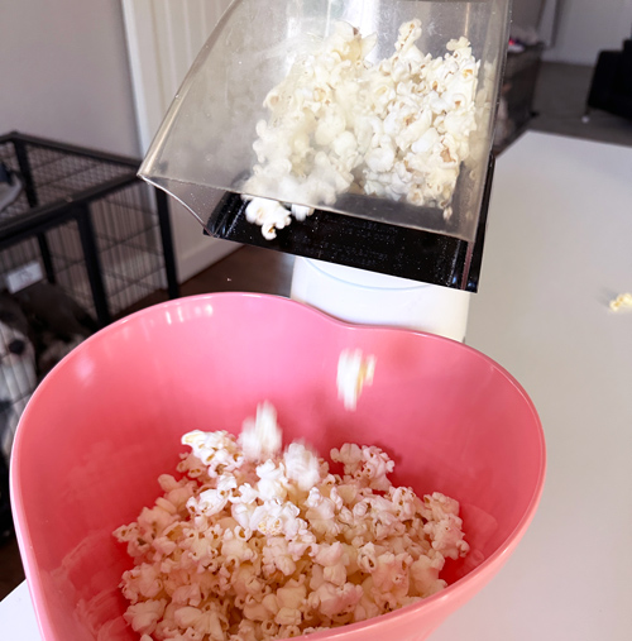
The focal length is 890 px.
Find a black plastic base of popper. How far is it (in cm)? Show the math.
Pixel: (364, 242)
Opposite edges: (207, 224), (480, 257)
Size in pixels = sqrt((480 - 207)**2 + (257 - 224)**2) = 275 px
Real size ~ 11.0 cm
Depth = focal length * real size / size in pixels = 890 * 11.0 / 275 = 35.6 cm
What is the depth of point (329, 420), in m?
0.38
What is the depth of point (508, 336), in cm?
45.9
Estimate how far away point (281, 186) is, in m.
0.35
